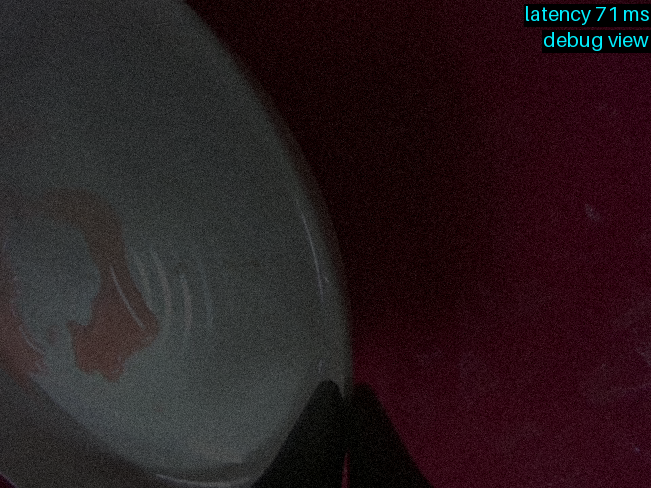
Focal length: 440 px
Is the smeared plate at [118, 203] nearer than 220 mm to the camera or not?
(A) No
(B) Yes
B

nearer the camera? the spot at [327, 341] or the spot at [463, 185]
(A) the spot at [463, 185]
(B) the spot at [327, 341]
A

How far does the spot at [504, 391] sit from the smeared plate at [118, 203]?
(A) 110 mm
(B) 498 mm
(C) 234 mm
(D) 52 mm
A

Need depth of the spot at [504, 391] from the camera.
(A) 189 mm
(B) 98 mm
B

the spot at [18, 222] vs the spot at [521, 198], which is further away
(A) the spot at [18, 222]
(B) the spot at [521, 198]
A

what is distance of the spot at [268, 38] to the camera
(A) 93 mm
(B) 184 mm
A

